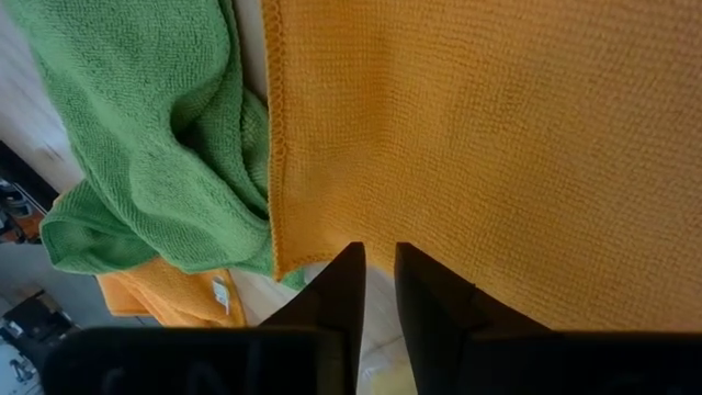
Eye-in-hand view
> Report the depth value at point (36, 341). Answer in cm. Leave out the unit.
375.9
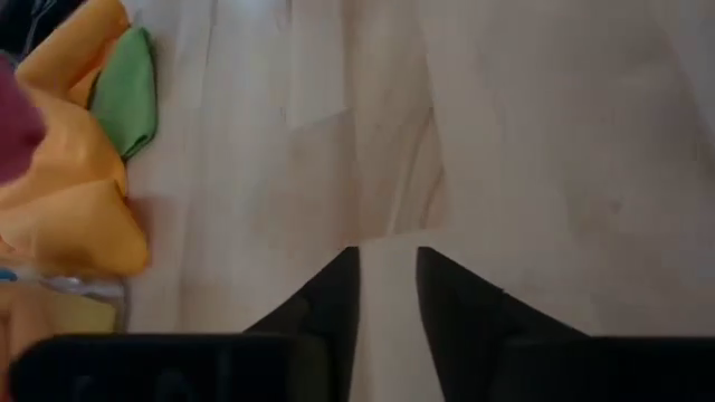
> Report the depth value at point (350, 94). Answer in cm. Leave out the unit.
21.1
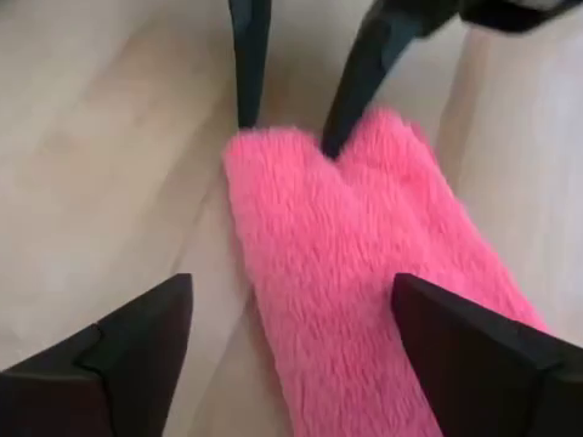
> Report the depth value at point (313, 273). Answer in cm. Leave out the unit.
12.9
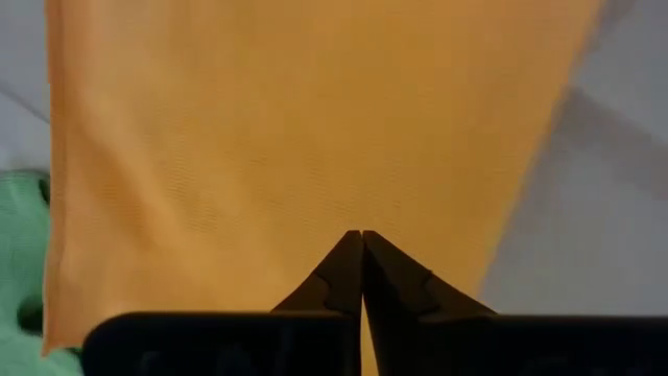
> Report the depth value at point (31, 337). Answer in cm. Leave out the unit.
18.5
